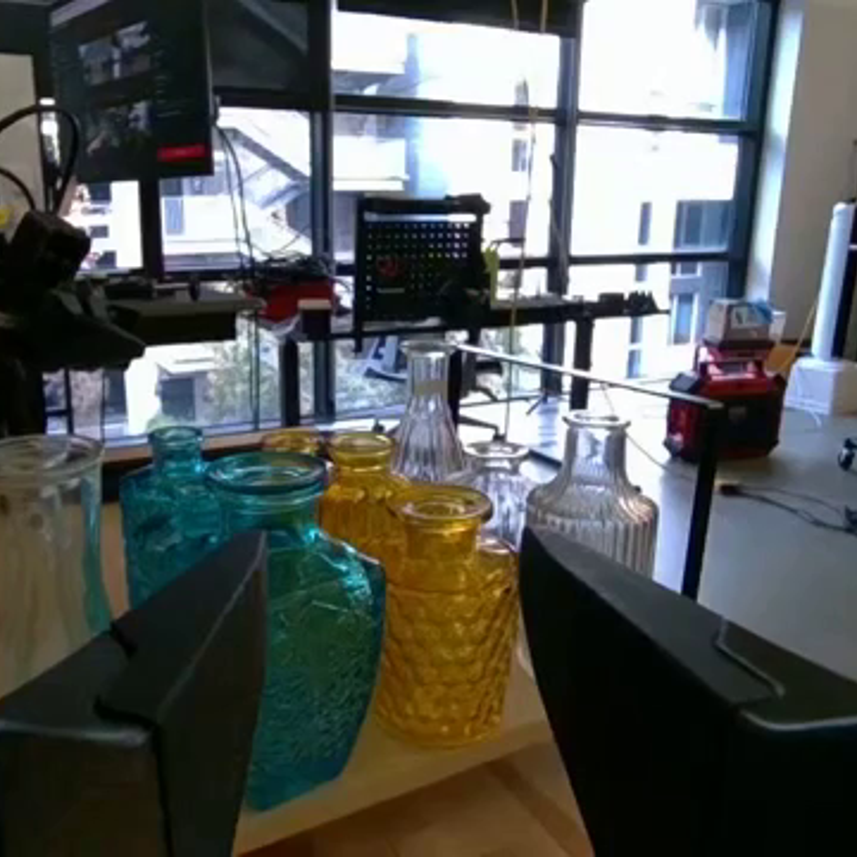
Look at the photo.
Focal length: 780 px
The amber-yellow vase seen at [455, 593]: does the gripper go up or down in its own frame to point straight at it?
For pointing at the amber-yellow vase seen at [455, 593], the required vertical shift in the end effector's frame is down.
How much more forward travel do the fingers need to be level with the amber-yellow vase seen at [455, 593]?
The axial distance from the jaws to the amber-yellow vase seen at [455, 593] is 6.5 in.
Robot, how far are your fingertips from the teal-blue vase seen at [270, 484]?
The teal-blue vase seen at [270, 484] is located 6.5 in from the end effector's fingertips.
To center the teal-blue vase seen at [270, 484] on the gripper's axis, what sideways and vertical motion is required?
To center the teal-blue vase seen at [270, 484] on the tool axis, the gripper moves 1.2 in to the left and 2.3 in down.
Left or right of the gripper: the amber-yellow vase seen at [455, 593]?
With the gripper as reference, the amber-yellow vase seen at [455, 593] sits to the right.
